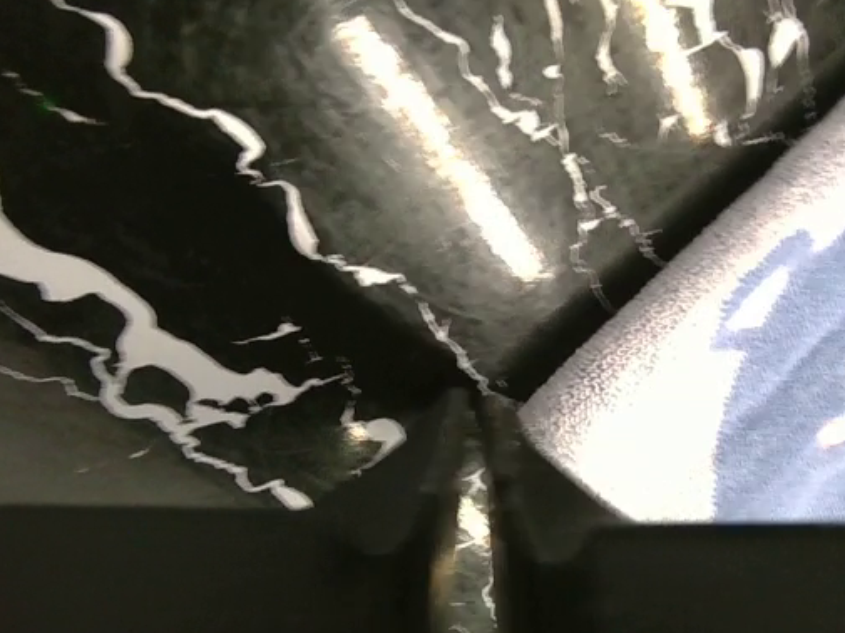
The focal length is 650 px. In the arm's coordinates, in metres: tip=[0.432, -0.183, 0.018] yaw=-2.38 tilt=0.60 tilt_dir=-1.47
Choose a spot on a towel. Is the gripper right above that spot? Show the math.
Towel: pixel (807, 369)
Going straight down, the gripper lands at: (462, 402)
Gap right in the picture ≈ 0.096 m
Gap up in the picture ≈ -0.003 m
Picture right, in the arm's axes = (cos(yaw), sin(yaw)) = (cos(-2.38), sin(-2.38)) = (-0.724, -0.690)
Picture up, in the arm's axes = (-sin(yaw), cos(yaw)) = (0.690, -0.724)
Move = gap right × picture right + gap up × picture up = 0.096 × (-0.724, -0.690) + (-0.003) × (0.690, -0.724) = (-0.072, -0.064) m
New position = tip + move = (0.432, -0.183) + (-0.072, -0.064) = (0.360, -0.247) m
Length of the move = √((-0.072)² + (-0.064)²) = 0.096 m
Lined up (within 0.02 m)? 0.096 ≥ 0.02, so no
